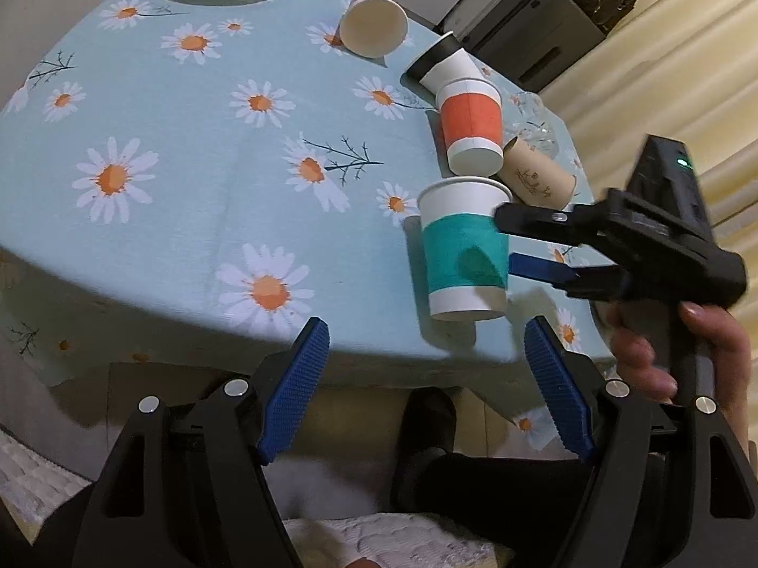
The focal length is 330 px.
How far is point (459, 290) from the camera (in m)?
0.21
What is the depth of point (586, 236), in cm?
16.2
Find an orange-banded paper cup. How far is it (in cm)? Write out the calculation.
Location: (470, 105)
Edge pixels: (442, 128), (501, 126)
Apparent size = sqrt((501 - 442)^2 + (128 - 126)^2) = 59 px
Physical size ≈ 6.0 cm
Distance = focal length * physical size / apparent size = 330 * 6.0 / 59 = 33.6 cm
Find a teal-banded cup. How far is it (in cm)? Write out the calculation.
Location: (464, 247)
Edge pixels: (424, 248), (508, 248)
Apparent size = 508 - 424 = 84 px
Physical size ≈ 5.8 cm
Distance = focal length * physical size / apparent size = 330 * 5.8 / 84 = 22.8 cm
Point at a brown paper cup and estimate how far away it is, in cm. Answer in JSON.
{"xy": [536, 179], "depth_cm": 35.1}
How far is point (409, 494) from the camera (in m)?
0.46
